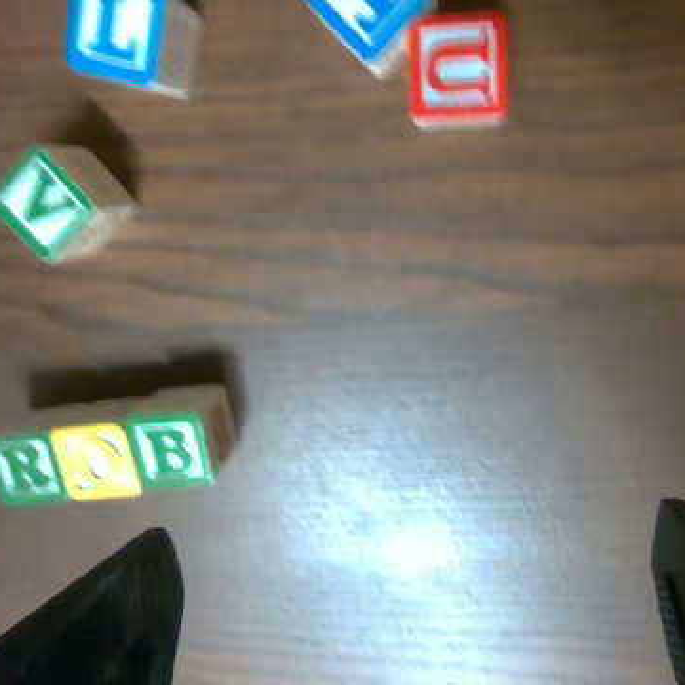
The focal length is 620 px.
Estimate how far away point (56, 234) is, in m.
0.21
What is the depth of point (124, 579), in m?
0.08
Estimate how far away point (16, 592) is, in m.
0.29
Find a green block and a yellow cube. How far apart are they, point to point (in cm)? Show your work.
Green block: pixel (23, 465), depth ≈ 24.0 cm
Yellow cube: pixel (94, 455), depth ≈ 23.6 cm
Offset in the image plane ≈ 3.0 cm
Depth offset = 24.0 − 23.6 = 0.4 cm
Distance = √(offset in the image plane² + depth offset²) = √(3.0² + 0.4²) = 3.0 cm
